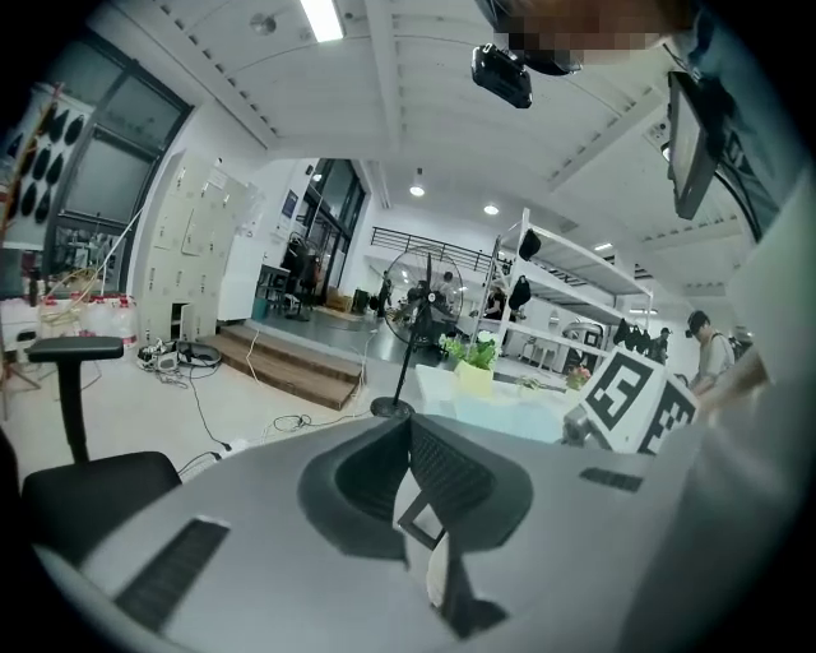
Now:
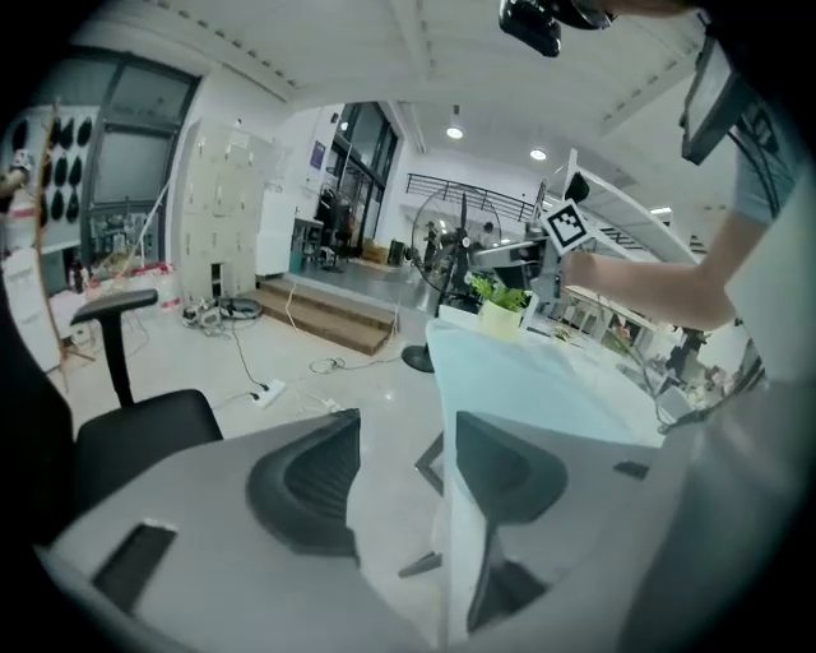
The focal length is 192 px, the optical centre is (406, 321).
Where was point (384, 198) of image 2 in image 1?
[350, 249]
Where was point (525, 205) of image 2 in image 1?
[480, 256]
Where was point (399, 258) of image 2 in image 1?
[363, 306]
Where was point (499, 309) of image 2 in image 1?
[475, 369]
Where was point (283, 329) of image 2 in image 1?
[244, 381]
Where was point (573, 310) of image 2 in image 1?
[531, 348]
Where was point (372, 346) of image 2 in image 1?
[340, 400]
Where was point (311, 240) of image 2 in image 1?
[276, 287]
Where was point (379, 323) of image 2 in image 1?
[345, 375]
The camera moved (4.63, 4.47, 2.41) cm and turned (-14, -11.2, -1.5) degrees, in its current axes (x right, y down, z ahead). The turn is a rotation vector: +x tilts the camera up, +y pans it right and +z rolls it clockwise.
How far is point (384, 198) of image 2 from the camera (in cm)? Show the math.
In image 1: (350, 249)
Lens distortion: too large to triangulate
Depth ~ 584.2 cm
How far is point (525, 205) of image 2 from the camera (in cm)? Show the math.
In image 1: (480, 256)
Lens distortion: too large to triangulate
Depth ~ 549.6 cm
